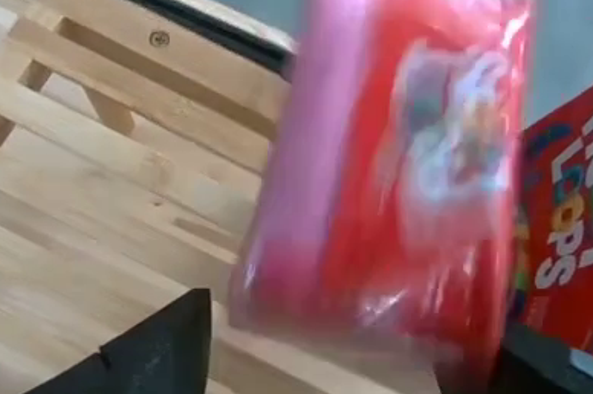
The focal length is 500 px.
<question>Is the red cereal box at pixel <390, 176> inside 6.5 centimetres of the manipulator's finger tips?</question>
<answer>yes</answer>
